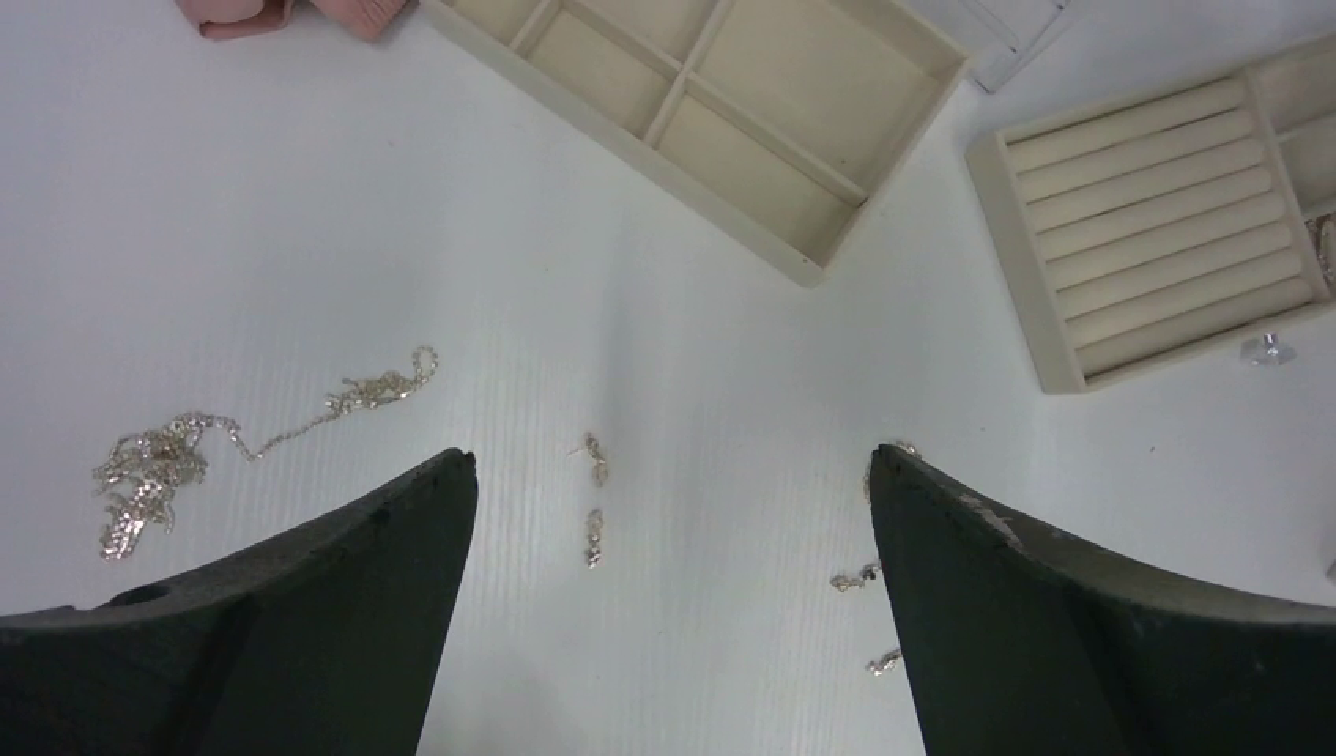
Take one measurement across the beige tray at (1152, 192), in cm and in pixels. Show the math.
Real size ≈ 13.1 cm
Edge pixels: (1150, 93), (1220, 343)
Size in pixels = sqrt((1220 - 1150)^2 + (343 - 93)^2) = 260 px
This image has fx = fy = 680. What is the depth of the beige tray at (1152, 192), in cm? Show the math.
Distance from the camera = focal length * real size / size in pixels = 680 * 13.1 / 260 = 34.3 cm
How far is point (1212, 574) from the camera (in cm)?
34.7
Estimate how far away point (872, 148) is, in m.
0.338
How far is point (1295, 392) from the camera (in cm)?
35.4
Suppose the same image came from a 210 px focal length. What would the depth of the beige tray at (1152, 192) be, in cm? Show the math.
Distance from the camera = focal length * real size / size in pixels = 210 * 13.1 / 260 = 10.6 cm
